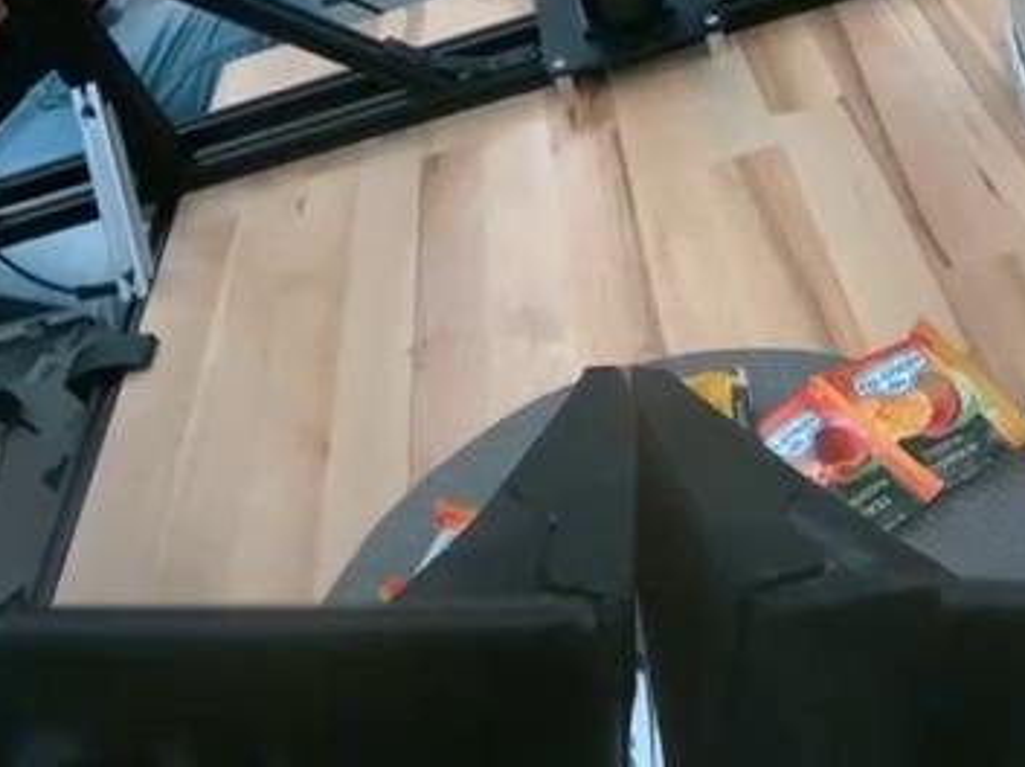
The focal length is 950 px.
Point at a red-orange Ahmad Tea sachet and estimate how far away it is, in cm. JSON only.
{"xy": [924, 399], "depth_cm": 40.5}
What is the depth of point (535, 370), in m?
0.491
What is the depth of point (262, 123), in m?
0.722
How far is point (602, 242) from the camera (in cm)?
54.4
